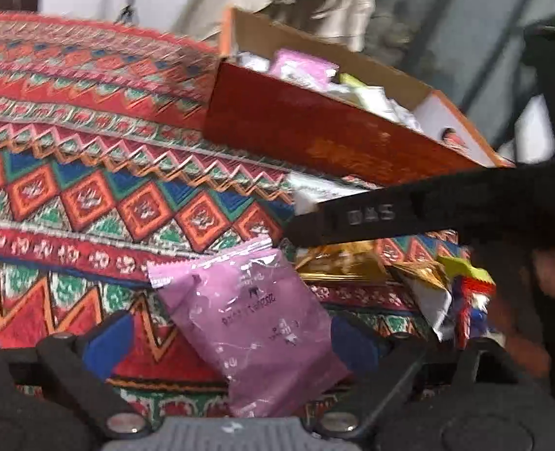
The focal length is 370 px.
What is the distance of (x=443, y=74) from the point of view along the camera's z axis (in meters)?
2.00

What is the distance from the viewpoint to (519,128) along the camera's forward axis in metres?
2.29

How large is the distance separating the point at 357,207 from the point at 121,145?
0.569ft

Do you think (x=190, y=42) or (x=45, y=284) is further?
(x=190, y=42)

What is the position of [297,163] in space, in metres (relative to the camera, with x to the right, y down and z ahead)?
(0.017, -0.051, 0.301)

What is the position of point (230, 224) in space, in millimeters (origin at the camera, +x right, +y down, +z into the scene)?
(-29, -1, 222)

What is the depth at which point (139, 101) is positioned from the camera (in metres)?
0.28

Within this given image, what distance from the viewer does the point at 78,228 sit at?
0.571 feet

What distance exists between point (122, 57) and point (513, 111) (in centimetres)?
283.6

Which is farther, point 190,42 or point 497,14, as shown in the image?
point 497,14

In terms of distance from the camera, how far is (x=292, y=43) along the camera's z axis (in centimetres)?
42.8

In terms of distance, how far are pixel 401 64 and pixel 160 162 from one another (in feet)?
6.84

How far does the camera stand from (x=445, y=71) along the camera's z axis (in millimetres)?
1982

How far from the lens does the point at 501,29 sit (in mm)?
1768

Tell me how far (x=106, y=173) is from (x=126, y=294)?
0.295 ft

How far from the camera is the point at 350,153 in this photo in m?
0.30

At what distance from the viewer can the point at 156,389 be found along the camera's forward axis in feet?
0.45

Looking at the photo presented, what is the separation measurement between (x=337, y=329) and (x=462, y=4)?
7.602 ft

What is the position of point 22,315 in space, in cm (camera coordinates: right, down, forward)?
(-11.2, 4.0, 12.9)

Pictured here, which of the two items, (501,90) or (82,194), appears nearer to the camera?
(82,194)

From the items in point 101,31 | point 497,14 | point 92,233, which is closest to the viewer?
point 92,233

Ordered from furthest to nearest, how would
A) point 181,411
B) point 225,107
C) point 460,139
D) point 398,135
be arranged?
point 460,139, point 398,135, point 225,107, point 181,411

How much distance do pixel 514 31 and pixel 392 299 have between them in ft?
8.24
